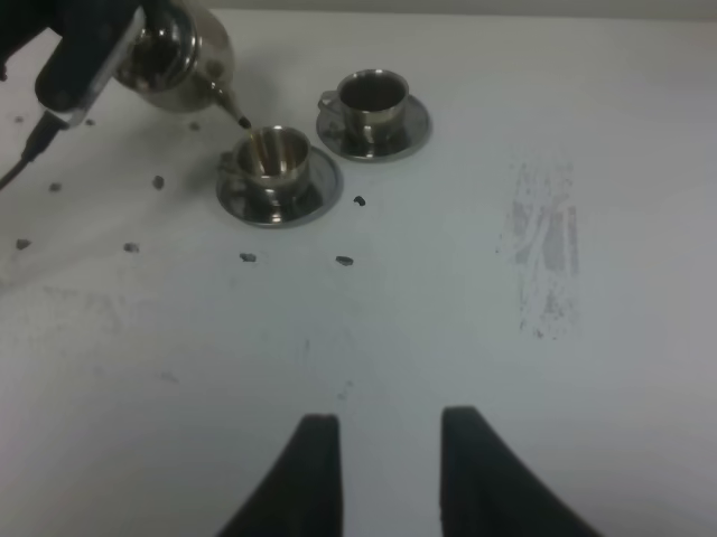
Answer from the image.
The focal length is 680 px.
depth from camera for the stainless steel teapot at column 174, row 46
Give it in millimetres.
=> Approximately 413 mm
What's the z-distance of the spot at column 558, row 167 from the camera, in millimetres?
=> Approximately 537 mm
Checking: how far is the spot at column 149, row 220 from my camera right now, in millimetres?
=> Approximately 521 mm
